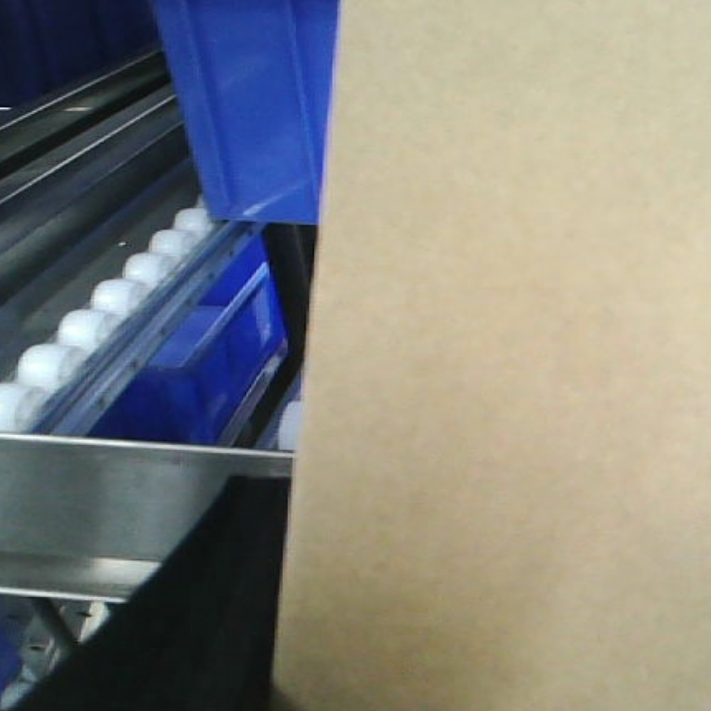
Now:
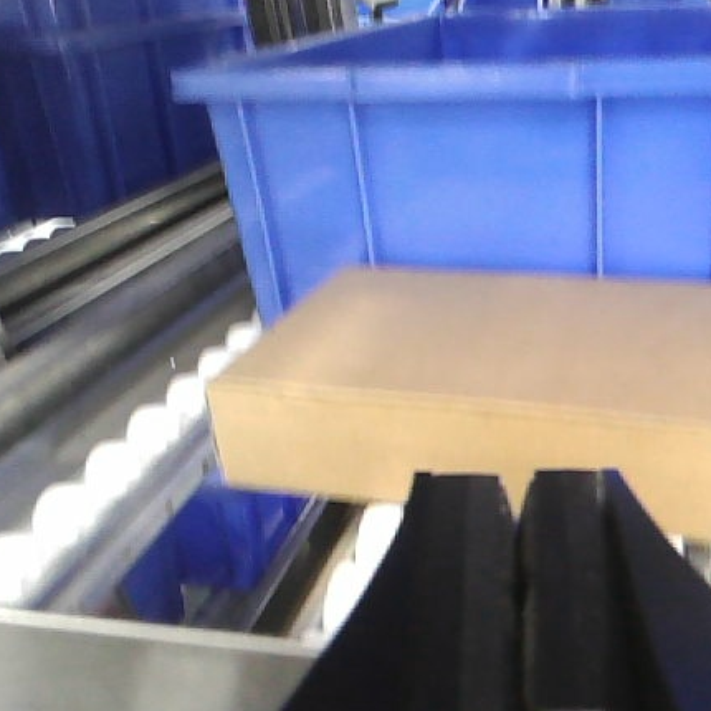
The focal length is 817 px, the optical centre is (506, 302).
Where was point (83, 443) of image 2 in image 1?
[50, 312]
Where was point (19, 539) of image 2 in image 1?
[10, 386]
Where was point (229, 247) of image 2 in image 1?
[169, 134]
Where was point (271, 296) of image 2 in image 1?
[216, 181]
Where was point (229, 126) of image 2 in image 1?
[172, 16]
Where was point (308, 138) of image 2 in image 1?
[246, 31]
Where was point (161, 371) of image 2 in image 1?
[114, 249]
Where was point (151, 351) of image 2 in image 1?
[102, 231]
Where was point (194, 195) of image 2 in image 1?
[130, 82]
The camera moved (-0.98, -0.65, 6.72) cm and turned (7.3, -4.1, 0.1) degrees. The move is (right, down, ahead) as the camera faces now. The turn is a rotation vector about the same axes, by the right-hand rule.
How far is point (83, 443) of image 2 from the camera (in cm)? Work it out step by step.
Same point in image 1: (50, 312)
Lens distortion: small
Without the rotation = (50, 312) rotated by (-7.3, 4.1, -0.1) degrees = (120, 415)
Parallax in x = 120 - 83 = 37 px
Pixels from centre = 120 - 506 = -386 px
Depth = (focal length × move right - pixels from centre × move ahead) / parallax = (817 × (-0.98) - (-386) × 6.72) / 37 = (-800.66 - (-2593.92)) / 37 = 1793.26 / 37 = 48.5 cm
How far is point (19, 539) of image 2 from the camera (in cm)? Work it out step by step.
Same point in image 1: (10, 386)
Lens distortion: small
Without the rotation = (10, 386) rotated by (-7.3, 4.1, -0.1) degrees = (78, 488)
Parallax in x = 78 - 19 = 59 px
Pixels from centre = 78 - 506 = -428 px
Depth = (focal length × move right - pixels from centre × move ahead) / parallax = (817 × (-0.98) - (-428) × 6.72) / 59 = (-800.66 - (-2876.16)) / 59 = 2075.5 / 59 = 35.2 cm
